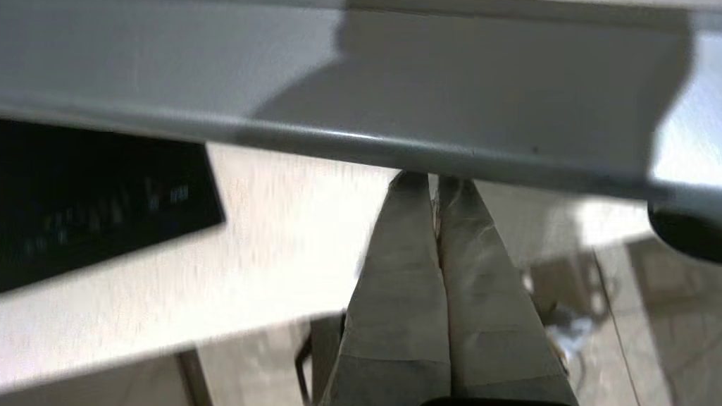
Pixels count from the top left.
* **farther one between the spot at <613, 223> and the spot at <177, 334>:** The spot at <177, 334>
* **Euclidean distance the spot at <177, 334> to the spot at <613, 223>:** 40.8cm
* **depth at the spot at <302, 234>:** 41.2cm
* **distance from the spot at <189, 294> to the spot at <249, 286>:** 6.6cm
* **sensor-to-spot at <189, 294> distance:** 45.3cm
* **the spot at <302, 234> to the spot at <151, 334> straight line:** 19.9cm
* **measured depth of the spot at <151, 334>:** 47.1cm
